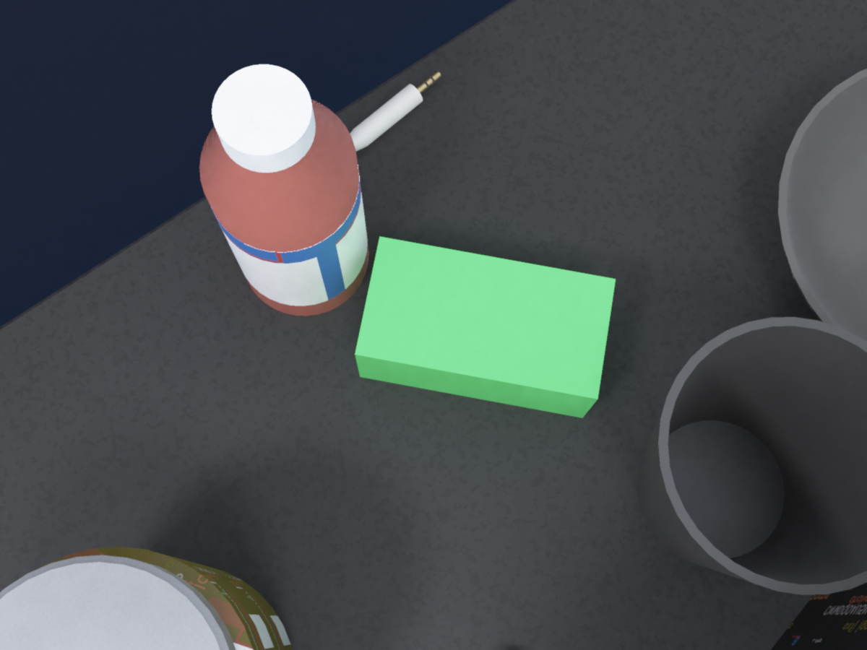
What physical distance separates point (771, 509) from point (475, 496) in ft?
0.382

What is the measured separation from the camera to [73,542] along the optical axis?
430mm

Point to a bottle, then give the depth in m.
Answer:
(285, 191), 0.350 m

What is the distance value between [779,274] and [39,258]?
1.713ft

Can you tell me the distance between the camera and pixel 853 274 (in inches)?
18.08

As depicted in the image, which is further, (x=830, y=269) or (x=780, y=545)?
(x=830, y=269)

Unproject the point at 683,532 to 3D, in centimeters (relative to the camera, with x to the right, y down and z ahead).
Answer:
(7.9, 6.6, 34.7)

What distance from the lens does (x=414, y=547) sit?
0.431 meters

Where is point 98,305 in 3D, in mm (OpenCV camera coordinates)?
(-139, -8, 455)

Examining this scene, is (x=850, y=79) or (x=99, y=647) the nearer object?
(x=99, y=647)

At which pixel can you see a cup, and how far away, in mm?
(766, 458), 438 mm

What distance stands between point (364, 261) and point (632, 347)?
0.380 feet

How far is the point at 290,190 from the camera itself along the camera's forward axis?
1.147ft

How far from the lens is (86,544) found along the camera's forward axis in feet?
1.409

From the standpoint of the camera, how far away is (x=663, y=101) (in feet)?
1.585

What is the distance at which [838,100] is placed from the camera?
0.441 metres

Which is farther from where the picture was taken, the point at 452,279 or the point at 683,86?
the point at 683,86

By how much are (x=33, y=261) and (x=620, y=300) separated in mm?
474

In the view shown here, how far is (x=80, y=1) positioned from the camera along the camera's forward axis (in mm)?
569
